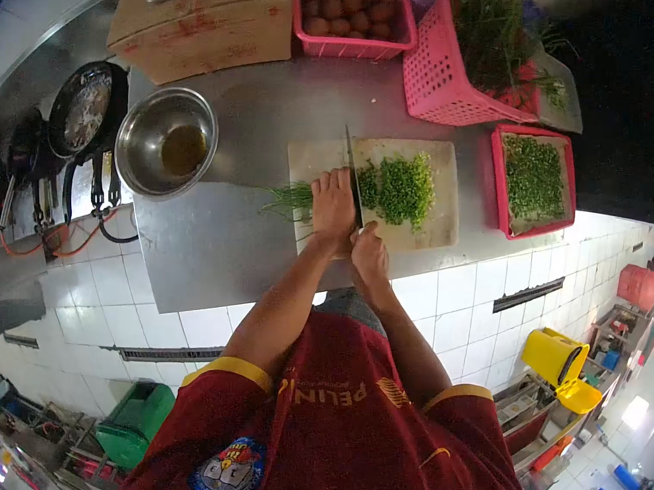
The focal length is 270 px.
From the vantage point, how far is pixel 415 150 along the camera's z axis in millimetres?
504

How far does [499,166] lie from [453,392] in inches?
19.57

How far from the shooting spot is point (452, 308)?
59.67 inches

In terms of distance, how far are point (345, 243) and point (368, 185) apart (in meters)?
0.119

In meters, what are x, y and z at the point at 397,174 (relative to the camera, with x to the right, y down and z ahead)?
(0.137, -0.138, 0.496)

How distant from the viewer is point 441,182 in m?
0.519

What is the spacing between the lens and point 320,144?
0.474m

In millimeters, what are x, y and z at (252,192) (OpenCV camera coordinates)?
(-138, -97, 476)

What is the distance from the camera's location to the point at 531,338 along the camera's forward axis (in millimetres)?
1701

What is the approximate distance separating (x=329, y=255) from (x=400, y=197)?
0.186 metres

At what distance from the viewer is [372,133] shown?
1.612 feet

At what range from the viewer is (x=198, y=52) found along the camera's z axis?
0.384 m

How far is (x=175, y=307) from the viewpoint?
1.573ft

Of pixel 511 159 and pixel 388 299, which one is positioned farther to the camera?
pixel 511 159

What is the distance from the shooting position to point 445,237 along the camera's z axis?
539 mm

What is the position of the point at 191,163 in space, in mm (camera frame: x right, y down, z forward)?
(-263, -161, 453)

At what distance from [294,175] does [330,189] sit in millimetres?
77

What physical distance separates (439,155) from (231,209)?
43.8 cm

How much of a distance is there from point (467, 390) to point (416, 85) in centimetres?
52.7

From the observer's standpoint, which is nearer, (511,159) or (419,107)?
(419,107)
